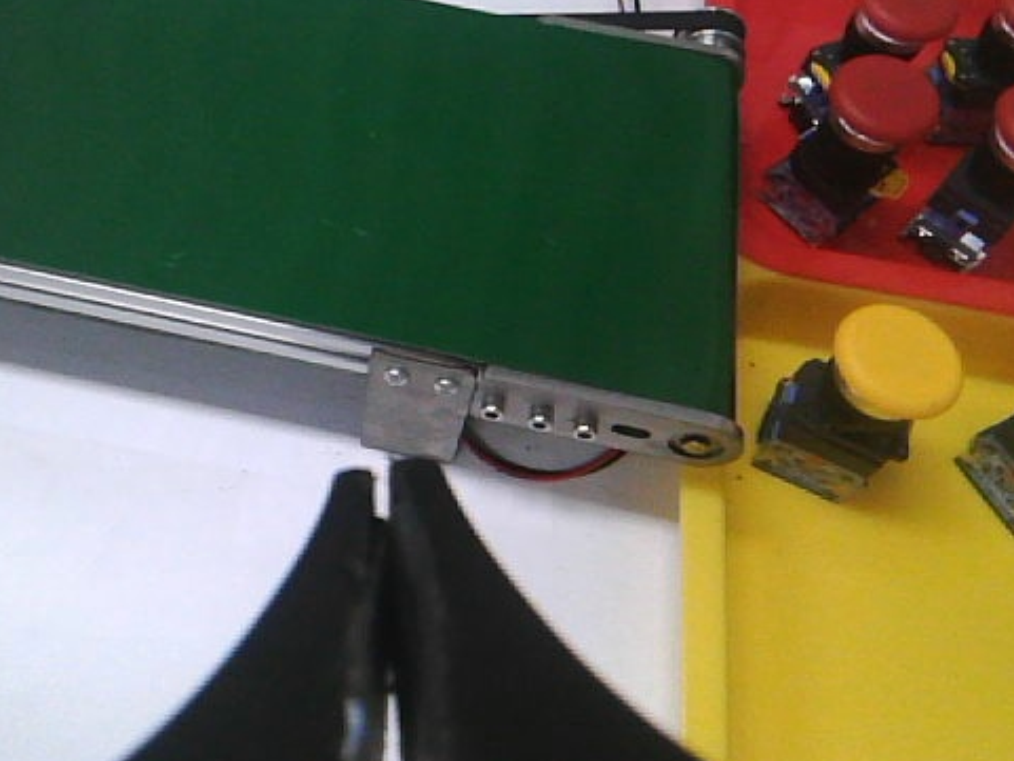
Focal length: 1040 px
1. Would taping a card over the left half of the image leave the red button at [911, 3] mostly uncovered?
Yes.
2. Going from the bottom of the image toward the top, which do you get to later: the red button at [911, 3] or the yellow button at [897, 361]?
The red button.
